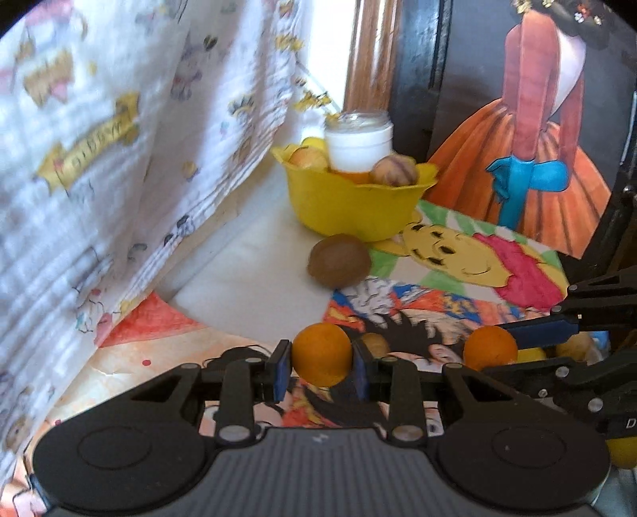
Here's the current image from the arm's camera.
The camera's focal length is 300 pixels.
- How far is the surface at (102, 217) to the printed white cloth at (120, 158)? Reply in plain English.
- Between the surface at (102, 217) and the printed white cloth at (120, 158), the distance is 33 millimeters.
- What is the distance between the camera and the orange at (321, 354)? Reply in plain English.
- The depth of the orange at (321, 354) is 136 millimeters.
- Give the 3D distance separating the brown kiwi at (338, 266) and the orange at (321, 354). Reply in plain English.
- The distance from the brown kiwi at (338, 266) to the orange at (321, 354) is 155 millimeters.
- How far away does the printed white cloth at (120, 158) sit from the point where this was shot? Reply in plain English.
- Along the camera's viewing axis, the printed white cloth at (120, 158) is 121 millimeters out.
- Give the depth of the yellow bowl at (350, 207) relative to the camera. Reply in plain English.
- From where the picture was taken, the yellow bowl at (350, 207) is about 316 millimeters away.
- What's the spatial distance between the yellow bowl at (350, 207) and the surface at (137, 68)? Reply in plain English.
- The direct distance between the yellow bowl at (350, 207) and the surface at (137, 68) works out to 251 millimeters.
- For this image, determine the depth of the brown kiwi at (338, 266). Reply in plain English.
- Measured from the camera, the brown kiwi at (338, 266) is 283 millimeters away.
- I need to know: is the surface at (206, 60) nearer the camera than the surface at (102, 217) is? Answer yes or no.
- No.
